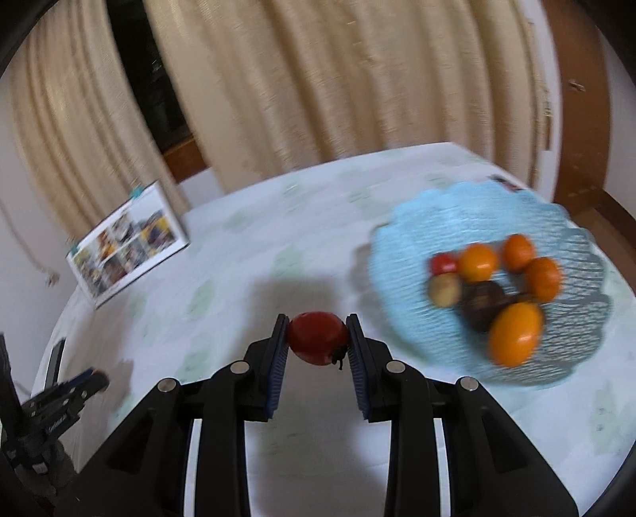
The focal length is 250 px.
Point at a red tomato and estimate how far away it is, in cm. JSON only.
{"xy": [317, 336], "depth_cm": 10.4}
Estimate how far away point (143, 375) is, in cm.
21.6
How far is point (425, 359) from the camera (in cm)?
16.0
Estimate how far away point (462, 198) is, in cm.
22.0
